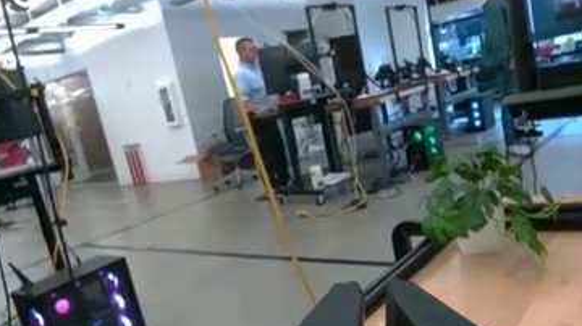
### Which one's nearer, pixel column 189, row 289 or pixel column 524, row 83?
Pixel column 524, row 83

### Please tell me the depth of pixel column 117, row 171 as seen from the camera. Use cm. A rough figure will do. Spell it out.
Five hundred eighty-eight centimetres

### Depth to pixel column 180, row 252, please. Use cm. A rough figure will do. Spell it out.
Three hundred ninety-two centimetres

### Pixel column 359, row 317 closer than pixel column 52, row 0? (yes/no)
Yes

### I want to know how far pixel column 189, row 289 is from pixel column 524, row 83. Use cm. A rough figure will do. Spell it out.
Two hundred forty-one centimetres

